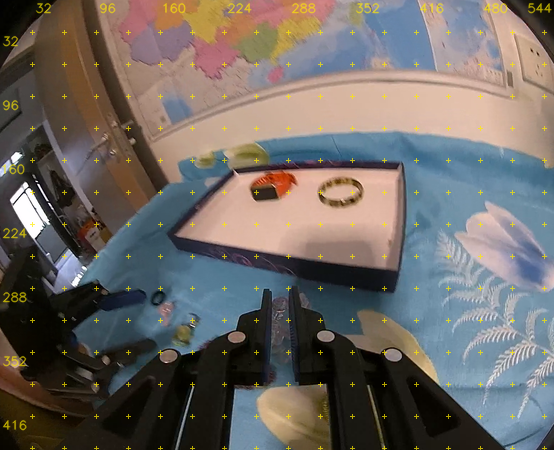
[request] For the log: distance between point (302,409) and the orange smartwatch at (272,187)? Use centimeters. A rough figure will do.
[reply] The distance is about 27 cm.
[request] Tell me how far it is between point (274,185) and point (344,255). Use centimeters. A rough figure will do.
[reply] Estimated: 15 cm.
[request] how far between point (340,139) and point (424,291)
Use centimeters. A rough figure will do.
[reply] roughly 29 cm
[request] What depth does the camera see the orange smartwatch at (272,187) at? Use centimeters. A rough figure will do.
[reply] It's roughly 31 cm from the lens.
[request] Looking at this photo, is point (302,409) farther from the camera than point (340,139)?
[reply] no
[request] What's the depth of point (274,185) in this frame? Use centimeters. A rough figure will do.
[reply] It's roughly 31 cm from the lens.
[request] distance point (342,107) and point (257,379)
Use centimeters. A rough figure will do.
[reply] They're about 39 cm apart.
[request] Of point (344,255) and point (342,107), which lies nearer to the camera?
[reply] Point (344,255), I think.
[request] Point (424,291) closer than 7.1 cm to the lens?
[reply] no
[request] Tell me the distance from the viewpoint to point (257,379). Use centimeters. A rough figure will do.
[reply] It's 6 cm away.
